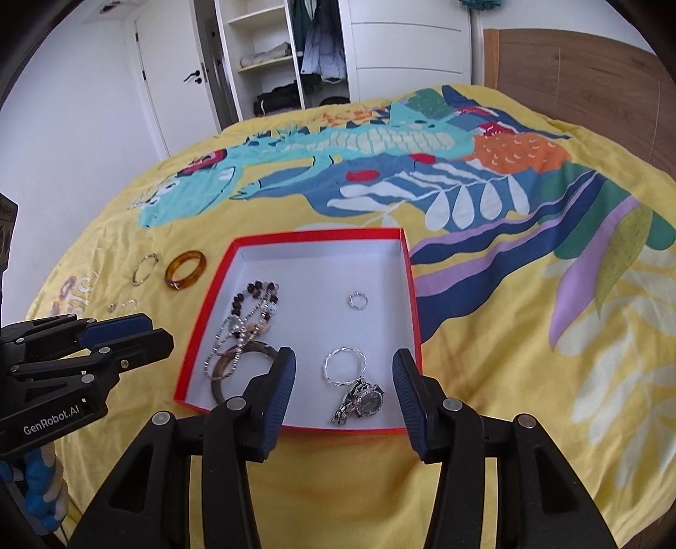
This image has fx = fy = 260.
1. Check whether the distance from the camera to the surface at column 390, row 300 exceeds 10 centimetres. Write 1 for yes and 0 for no.
1
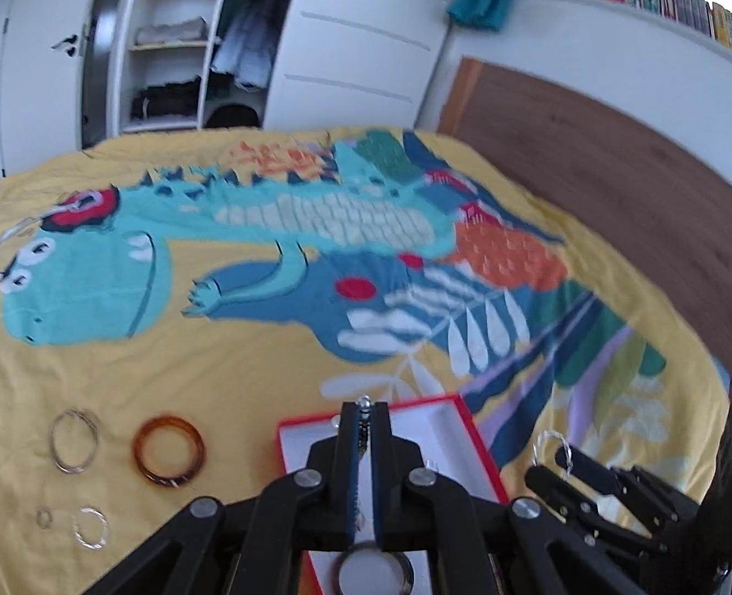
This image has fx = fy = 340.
2. Check whether the distance from the camera to the surface at column 366, row 73 exceeds 50 centimetres. Write 1 for yes and 0 for no.
1
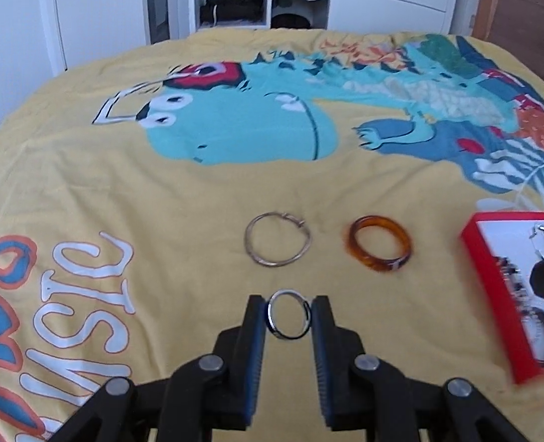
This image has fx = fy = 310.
3. Check whether the distance from the camera to the surface at column 318, row 137 exceeds 86 centimetres. Write 1 for yes and 0 for no.
0
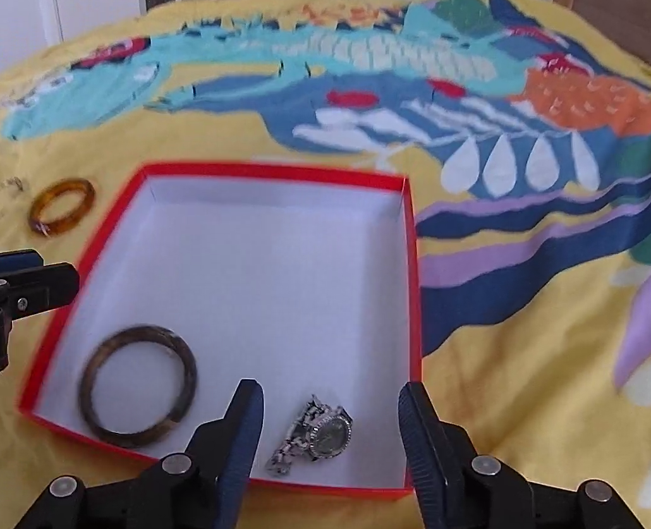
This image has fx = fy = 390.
4. Check whether the distance from the camera to the surface at column 255, row 308 exceeds 10 centimetres. Write 1 for yes and 0 for no.
1
